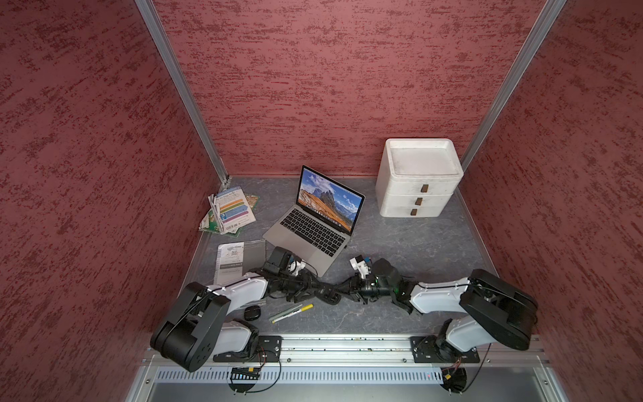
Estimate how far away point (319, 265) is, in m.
0.92
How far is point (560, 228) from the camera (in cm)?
71.0
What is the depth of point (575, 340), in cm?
66.0
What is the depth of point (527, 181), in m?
0.83
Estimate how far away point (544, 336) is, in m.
0.76
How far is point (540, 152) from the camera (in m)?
0.78
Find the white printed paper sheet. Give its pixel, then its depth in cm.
(229, 266), 91.6 cm
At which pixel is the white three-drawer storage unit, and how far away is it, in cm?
(415, 178), 89.6 cm
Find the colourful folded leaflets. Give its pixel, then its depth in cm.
(230, 210), 108.2 cm
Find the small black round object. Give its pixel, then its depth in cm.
(255, 310), 81.1 cm
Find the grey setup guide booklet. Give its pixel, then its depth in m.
(254, 252), 0.956 m
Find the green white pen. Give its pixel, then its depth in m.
(292, 309), 0.819 m
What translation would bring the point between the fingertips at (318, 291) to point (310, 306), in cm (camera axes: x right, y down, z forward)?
-2.8, 4.7, -1.1
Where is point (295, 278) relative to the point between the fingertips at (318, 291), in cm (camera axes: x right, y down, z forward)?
-7.1, -6.4, -6.2
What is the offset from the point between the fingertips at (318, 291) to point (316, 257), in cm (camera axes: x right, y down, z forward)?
-1.3, -9.1, 11.0
